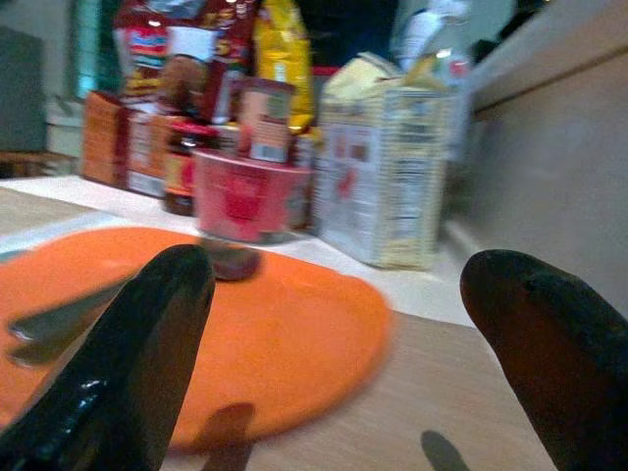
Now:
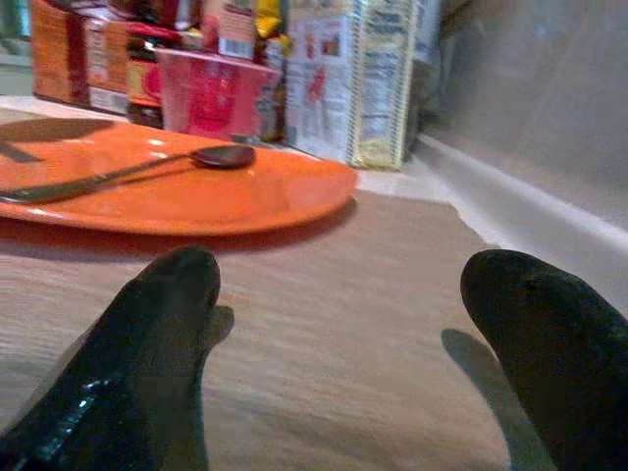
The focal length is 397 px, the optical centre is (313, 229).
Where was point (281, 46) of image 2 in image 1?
[312, 141]
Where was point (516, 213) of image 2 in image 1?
hidden
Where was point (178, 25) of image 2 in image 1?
[216, 119]
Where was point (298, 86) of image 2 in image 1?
[328, 182]
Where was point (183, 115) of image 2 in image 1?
[215, 212]
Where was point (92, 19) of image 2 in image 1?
[139, 112]
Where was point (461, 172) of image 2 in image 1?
hidden
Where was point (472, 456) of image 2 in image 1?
out of view
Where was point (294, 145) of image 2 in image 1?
[322, 237]
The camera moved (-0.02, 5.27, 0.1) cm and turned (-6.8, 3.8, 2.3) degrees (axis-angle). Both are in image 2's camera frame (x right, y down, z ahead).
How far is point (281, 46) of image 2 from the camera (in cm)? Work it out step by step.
Match in image 1: (312, 141)
Lens distortion: small
Without the rotation = (312, 141) rotated by (6.8, -3.8, -2.3) degrees = (280, 90)
Disparity in y = 90 - 46 = 44 px
Pixels from centre = 90 - 229 = -139 px
Depth = (focal length · move down - pixels from centre · move ahead) / disparity = (397 · 5.27 - (-139) · 0.1) / 44 = (2092.19 - (-13.9)) / 44 = 2106.09 / 44 = 47.9 cm
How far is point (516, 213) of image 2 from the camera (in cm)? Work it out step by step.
Match in image 1: hidden, so can't triangulate
Estimated depth ≈ 23.2 cm
